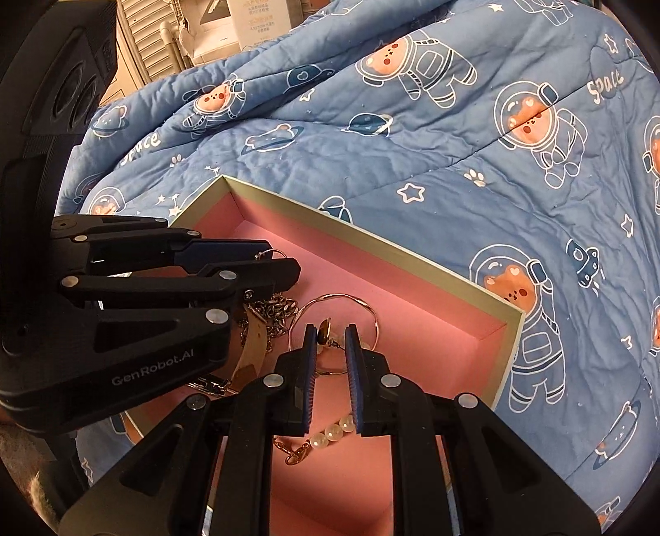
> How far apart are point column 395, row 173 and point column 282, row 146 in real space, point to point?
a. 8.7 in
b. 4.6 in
b. 4.6 in
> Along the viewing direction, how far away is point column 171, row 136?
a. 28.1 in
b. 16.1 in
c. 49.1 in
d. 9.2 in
d. 9.2 in
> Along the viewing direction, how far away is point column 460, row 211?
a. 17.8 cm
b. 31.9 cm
a. 17.8 cm
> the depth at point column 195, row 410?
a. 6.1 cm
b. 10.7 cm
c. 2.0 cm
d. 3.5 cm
a. 6.1 cm
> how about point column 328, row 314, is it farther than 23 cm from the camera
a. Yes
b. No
b. No
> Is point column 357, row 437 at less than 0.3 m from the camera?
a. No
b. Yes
b. Yes
